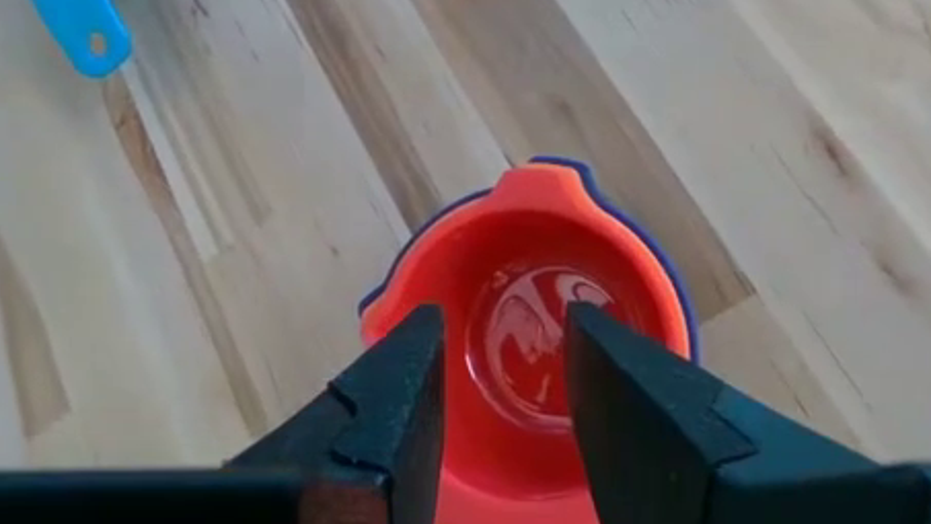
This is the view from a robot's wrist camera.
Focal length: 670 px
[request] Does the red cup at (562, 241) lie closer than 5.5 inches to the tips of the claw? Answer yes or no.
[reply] yes
